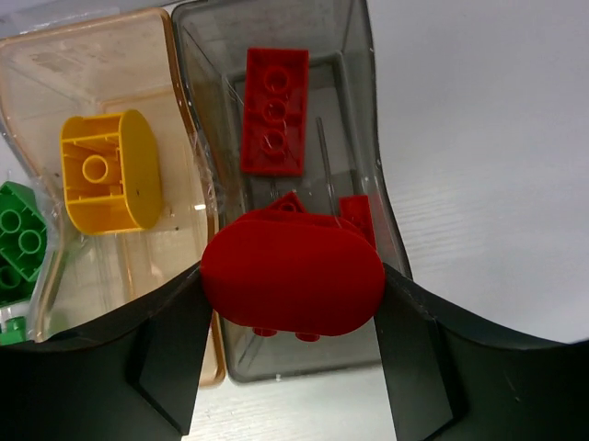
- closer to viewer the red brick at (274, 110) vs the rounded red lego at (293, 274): rounded red lego
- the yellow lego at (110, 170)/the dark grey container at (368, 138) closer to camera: yellow lego
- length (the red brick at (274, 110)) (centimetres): 6.4
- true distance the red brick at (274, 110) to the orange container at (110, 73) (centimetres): 9.0
